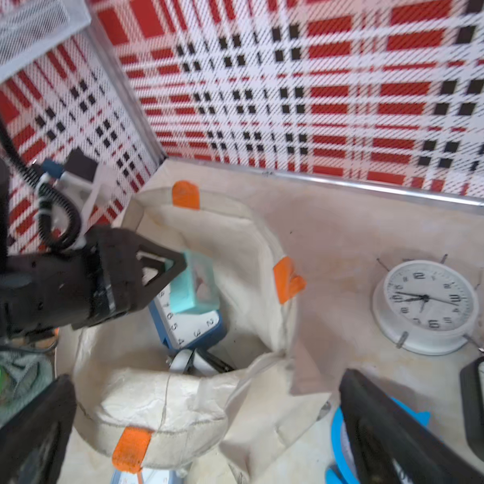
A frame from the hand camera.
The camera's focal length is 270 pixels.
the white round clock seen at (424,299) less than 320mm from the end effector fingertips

no

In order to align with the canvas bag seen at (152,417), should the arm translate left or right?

left

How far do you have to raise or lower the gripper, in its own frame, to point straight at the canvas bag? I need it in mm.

201 down

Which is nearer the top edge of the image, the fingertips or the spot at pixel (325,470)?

the fingertips

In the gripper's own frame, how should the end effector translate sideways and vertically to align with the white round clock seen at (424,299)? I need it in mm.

295 right, 144 down

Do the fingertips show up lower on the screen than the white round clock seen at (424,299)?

yes

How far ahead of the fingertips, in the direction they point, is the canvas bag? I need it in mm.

116

